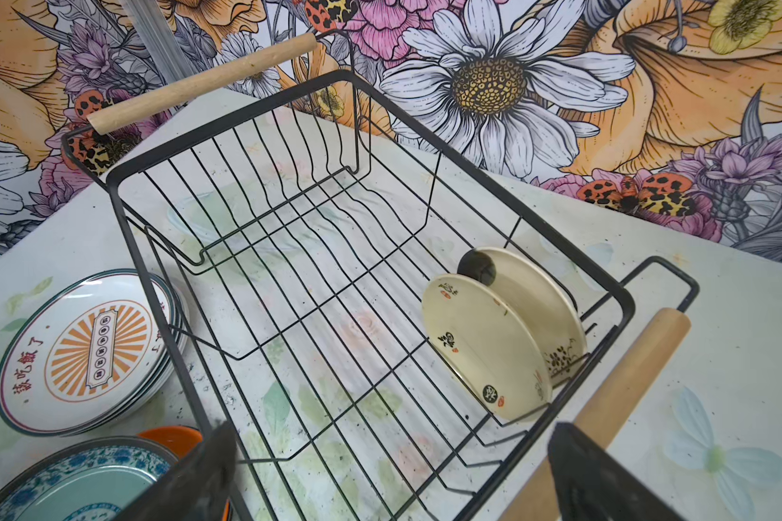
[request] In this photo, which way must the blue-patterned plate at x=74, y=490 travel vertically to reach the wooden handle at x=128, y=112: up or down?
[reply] Up
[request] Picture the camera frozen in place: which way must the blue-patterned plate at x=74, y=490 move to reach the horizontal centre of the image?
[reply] Right
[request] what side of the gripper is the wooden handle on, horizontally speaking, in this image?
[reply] Left
